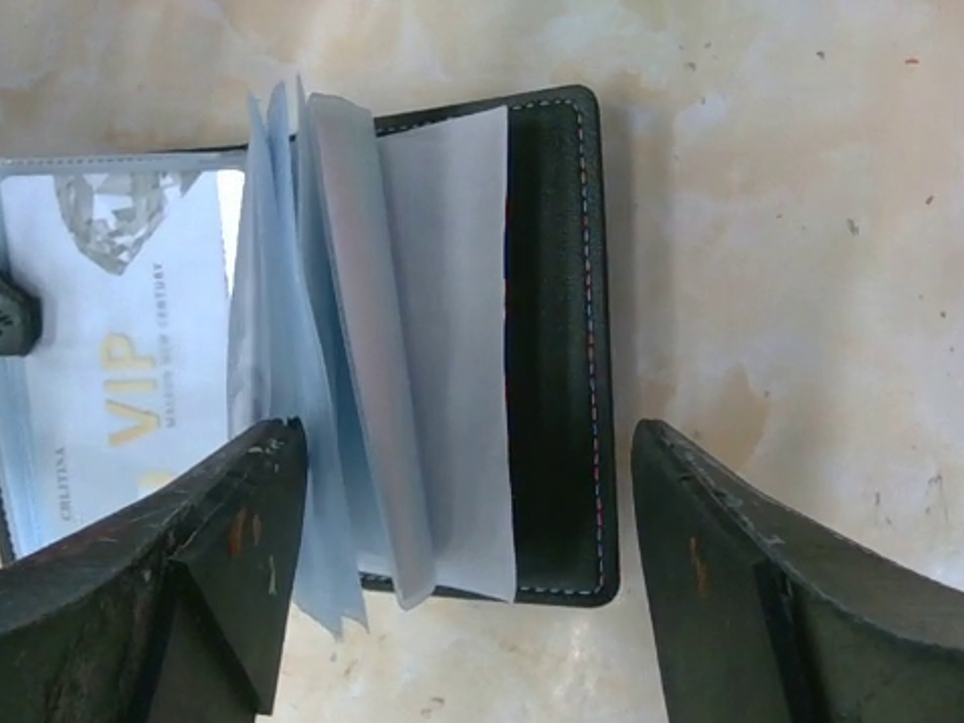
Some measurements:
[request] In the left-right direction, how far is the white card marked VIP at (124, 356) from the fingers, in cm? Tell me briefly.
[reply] Something like 7.8 cm to the left.
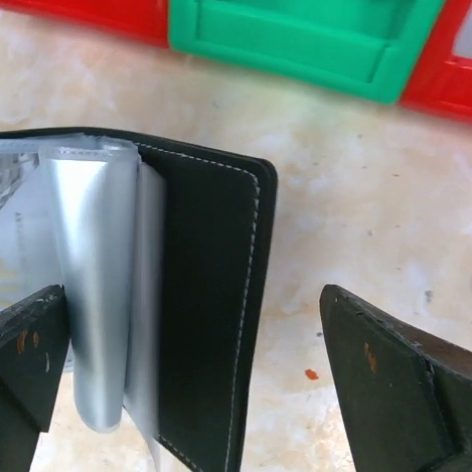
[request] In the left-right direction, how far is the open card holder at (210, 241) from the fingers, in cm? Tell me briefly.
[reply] Something like 0.6 cm to the right.
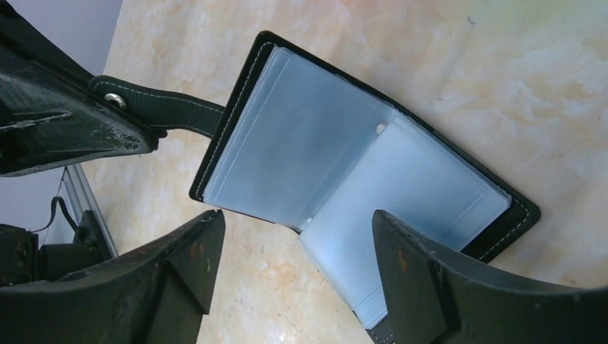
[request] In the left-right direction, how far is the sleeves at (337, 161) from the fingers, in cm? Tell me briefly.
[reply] Something like 2.2 cm to the right.
